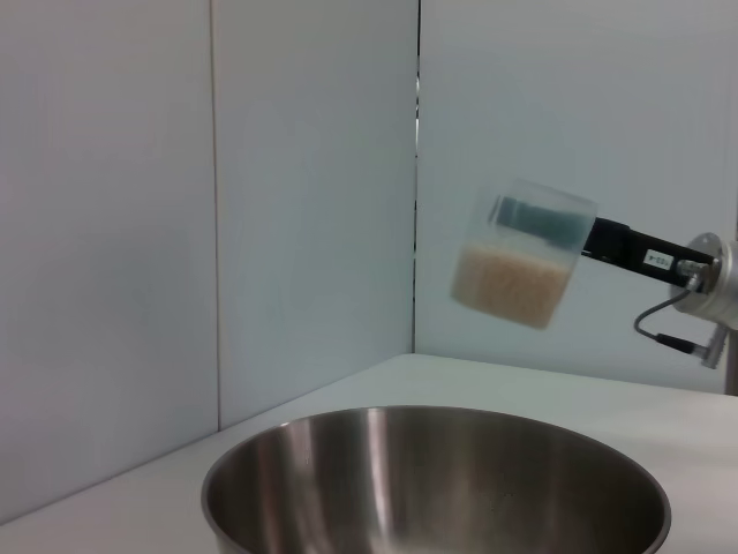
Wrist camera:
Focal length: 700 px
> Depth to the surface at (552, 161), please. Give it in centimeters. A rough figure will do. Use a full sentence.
Relative to the camera, the surface at (552, 161) sits at a depth of 88 cm.
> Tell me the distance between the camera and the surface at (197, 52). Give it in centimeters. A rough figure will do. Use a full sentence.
By my estimate, the surface at (197, 52) is 61 cm from the camera.
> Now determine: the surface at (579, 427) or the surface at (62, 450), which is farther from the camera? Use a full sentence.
Given the surface at (579, 427) and the surface at (62, 450), the farther one from the lens is the surface at (579, 427).
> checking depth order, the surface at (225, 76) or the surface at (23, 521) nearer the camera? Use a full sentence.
Between the surface at (225, 76) and the surface at (23, 521), the one that comes first in depth is the surface at (23, 521).
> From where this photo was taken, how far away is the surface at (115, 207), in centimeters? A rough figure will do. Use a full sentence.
Looking through the camera, the surface at (115, 207) is about 54 cm away.
